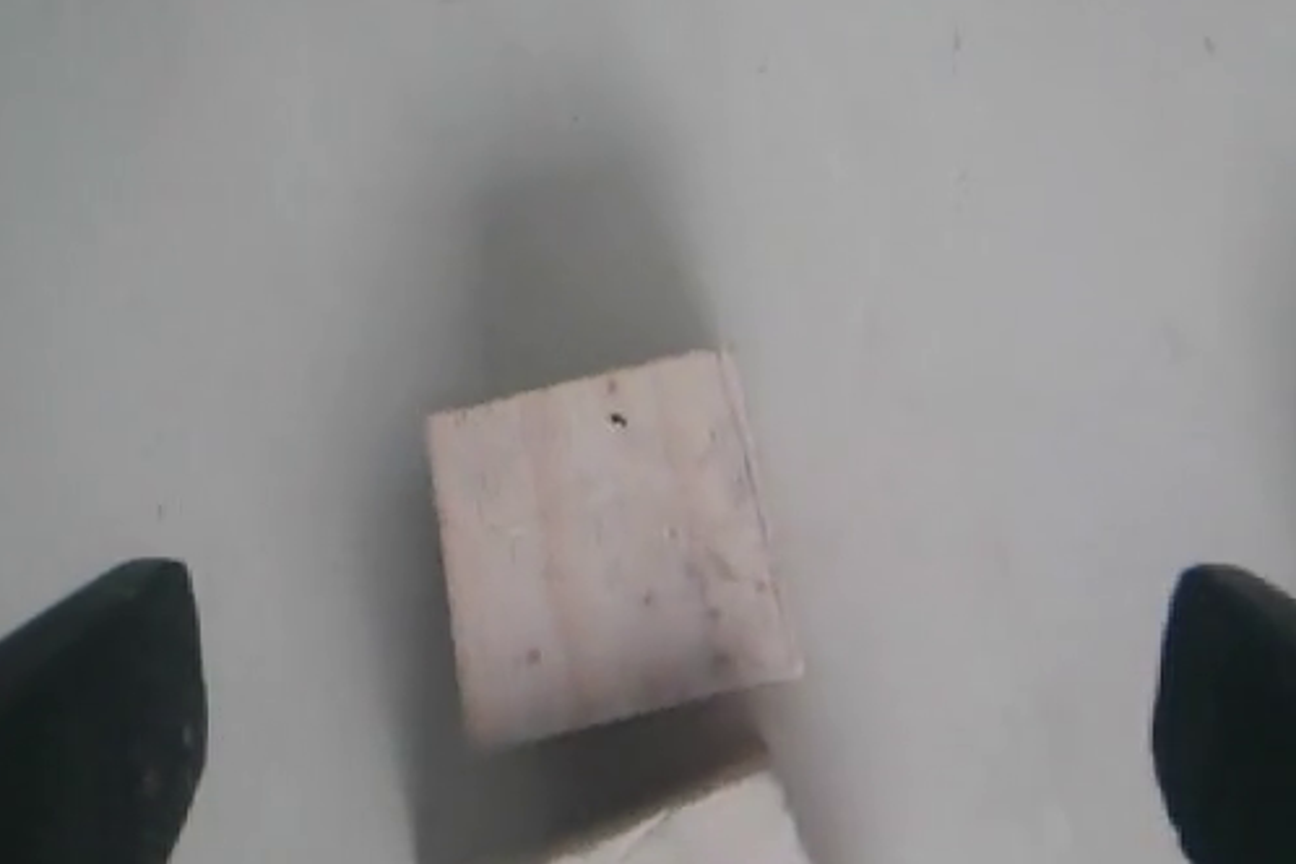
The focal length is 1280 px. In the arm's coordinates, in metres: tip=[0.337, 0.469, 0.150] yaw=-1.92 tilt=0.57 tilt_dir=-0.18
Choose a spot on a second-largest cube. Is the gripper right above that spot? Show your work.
Second-largest cube: at (607, 540)
Going straight down, the gripper lands at: (726, 607)
Error right in the picture ≈ -0.021 m
Error up in the picture ≈ 0.011 m
Picture right, in the arm's axes = (cos(yaw), sin(yaw)) = (cos(-1.92), sin(-1.92)) = (-0.342, -0.940)
Picture up, in the arm's axes = (-sin(yaw), cos(yaw)) = (0.940, -0.342)
Move = error right · picture right + error up · picture up = -0.021 · (-0.342, -0.940) + 0.011 · (0.940, -0.342) = (0.018, 0.016) m
Goal = tip + move = (0.337, 0.469) + (0.018, 0.016) = (0.355, 0.485) m
Length of the move = √(0.018² + 0.016²) = 0.024 m
Lined up (within 0.02 m)? 0.024 ≥ 0.02, so no
